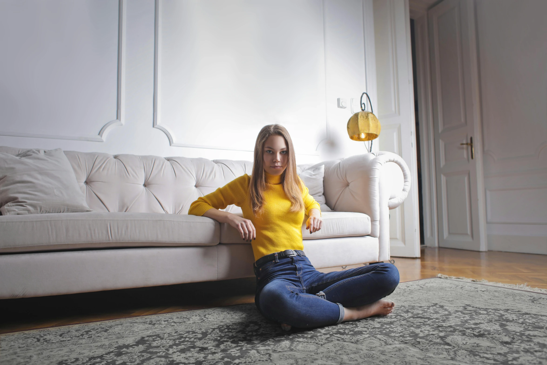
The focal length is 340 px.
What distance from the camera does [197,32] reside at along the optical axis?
2.49 m

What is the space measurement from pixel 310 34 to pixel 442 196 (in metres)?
2.23

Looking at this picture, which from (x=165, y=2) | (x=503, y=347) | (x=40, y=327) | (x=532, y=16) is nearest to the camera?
(x=503, y=347)

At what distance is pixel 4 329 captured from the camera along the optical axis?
1063mm

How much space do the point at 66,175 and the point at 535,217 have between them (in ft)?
11.6

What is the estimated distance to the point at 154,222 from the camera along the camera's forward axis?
1.25 meters

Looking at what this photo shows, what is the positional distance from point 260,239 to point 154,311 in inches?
19.6

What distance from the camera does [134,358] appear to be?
2.56 ft

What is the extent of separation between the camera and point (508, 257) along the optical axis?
2.72m

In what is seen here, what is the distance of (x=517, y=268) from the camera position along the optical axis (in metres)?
2.15

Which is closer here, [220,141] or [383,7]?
[220,141]

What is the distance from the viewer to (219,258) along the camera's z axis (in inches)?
53.6

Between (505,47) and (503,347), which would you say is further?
(505,47)

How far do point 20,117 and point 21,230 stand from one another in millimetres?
1173

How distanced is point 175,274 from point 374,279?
731 mm

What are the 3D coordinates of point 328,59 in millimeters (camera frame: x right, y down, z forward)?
(513, -1145, 3117)

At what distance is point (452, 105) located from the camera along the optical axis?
3.62 m

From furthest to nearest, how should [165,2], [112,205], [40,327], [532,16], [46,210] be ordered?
1. [532,16]
2. [165,2]
3. [112,205]
4. [46,210]
5. [40,327]

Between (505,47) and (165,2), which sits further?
(505,47)

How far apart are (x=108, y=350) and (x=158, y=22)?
2182mm

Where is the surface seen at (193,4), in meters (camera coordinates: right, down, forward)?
(-0.59, -1.32, 2.49)

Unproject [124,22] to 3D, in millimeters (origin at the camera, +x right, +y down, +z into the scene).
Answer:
(-984, -1060, 2221)

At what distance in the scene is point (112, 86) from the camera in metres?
2.16
